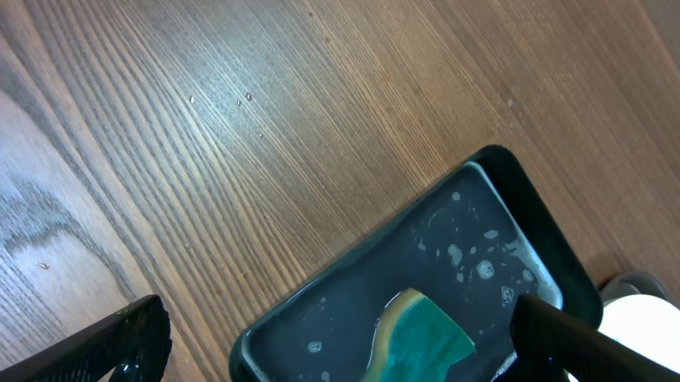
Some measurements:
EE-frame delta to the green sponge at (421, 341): 6.1 cm to the right; 14.2 cm down; 11.2 cm forward
